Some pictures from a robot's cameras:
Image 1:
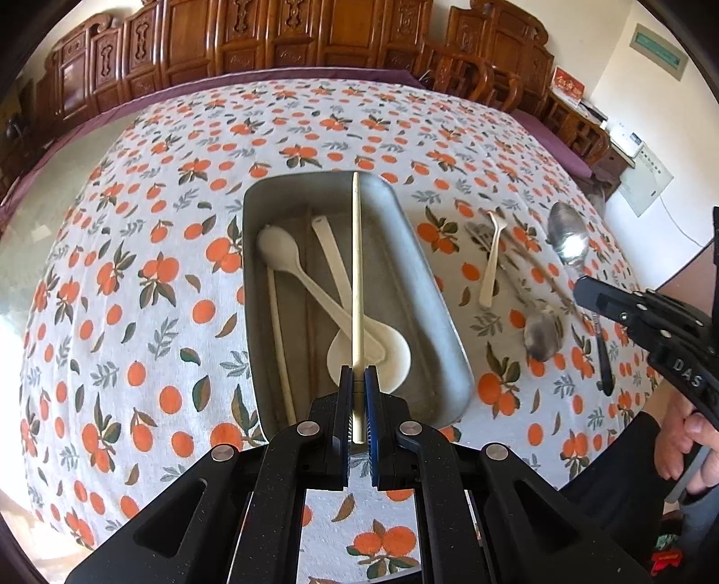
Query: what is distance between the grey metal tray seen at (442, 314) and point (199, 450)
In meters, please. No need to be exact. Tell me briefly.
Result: Around 0.19 metres.
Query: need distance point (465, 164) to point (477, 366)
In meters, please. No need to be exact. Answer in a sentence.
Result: That's roughly 0.31 metres.
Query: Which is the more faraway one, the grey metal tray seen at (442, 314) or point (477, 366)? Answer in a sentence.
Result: Point (477, 366) is further away.
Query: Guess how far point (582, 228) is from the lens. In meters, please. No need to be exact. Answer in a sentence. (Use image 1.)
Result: The depth is 0.12 metres.
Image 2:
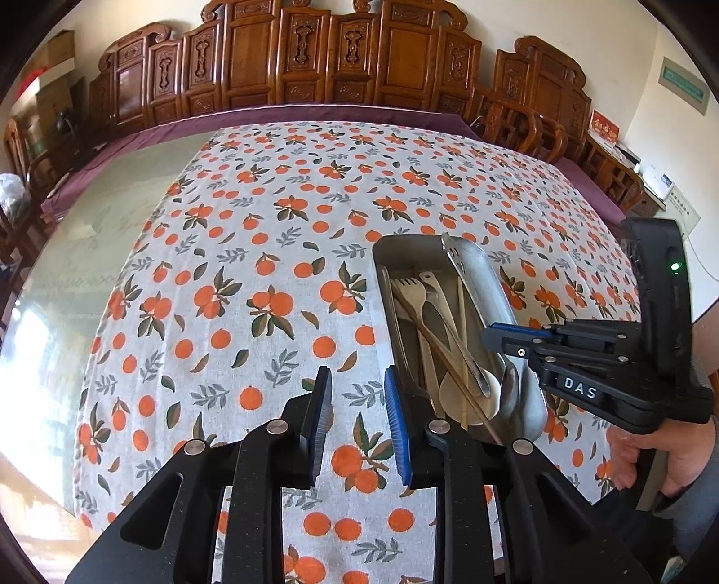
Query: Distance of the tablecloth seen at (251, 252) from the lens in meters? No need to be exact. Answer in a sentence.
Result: The depth is 0.30 metres.
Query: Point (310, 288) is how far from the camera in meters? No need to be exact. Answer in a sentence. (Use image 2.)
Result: I'd estimate 0.28 metres.
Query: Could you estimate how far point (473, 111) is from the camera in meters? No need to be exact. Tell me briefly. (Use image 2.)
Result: About 0.97 metres from the camera.
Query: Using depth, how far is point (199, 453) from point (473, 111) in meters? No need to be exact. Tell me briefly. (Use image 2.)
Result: Roughly 1.43 metres in a straight line.
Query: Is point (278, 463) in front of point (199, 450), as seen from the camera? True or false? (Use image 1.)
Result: True
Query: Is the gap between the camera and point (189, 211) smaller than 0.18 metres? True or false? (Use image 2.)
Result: False
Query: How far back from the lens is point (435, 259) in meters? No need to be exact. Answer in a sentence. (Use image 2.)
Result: The camera is 0.29 metres from point (435, 259).
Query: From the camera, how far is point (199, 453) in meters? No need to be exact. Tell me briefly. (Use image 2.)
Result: Around 0.06 metres.
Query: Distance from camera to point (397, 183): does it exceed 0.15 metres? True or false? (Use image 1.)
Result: True
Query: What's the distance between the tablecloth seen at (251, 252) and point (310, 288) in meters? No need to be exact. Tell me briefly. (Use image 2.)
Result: Roughly 0.09 metres.
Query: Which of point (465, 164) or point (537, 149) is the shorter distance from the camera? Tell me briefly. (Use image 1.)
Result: Going with point (465, 164).
